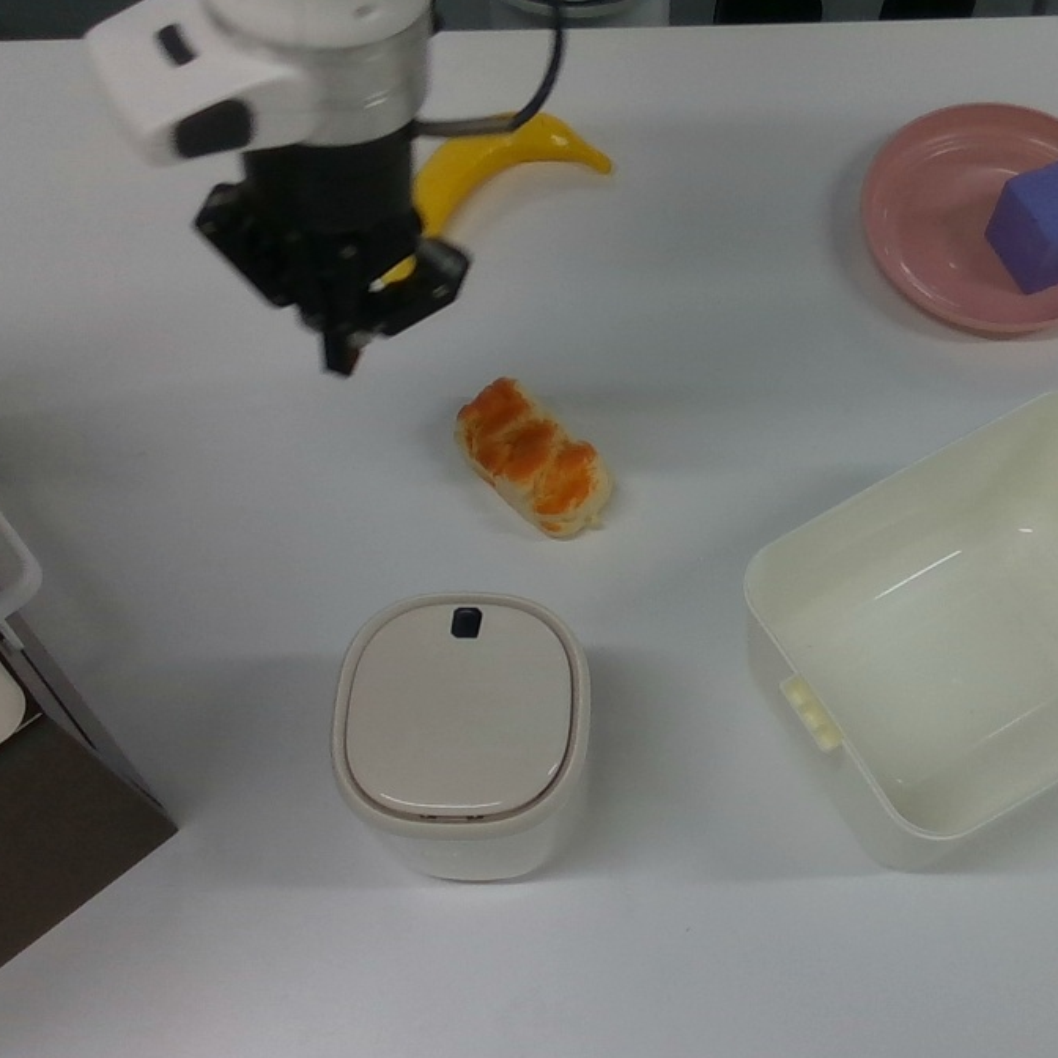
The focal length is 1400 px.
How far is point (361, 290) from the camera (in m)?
0.66
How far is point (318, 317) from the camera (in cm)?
68.6
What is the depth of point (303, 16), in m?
0.50
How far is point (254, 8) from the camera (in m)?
0.51
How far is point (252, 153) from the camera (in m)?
0.58
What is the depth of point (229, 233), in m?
0.65
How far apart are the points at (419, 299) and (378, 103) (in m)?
0.13
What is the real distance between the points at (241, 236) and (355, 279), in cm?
5.6
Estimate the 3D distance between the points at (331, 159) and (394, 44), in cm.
6.1
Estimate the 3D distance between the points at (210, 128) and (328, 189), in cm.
6.5
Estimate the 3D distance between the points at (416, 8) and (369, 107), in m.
0.04
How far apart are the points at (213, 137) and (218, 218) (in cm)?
12.3
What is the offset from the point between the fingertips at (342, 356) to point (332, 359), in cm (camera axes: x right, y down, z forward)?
-0.1, 0.3, -1.4
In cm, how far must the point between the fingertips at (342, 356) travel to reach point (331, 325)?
3.7
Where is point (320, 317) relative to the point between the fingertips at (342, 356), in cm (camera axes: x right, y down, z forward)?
0.0, -1.4, -4.2
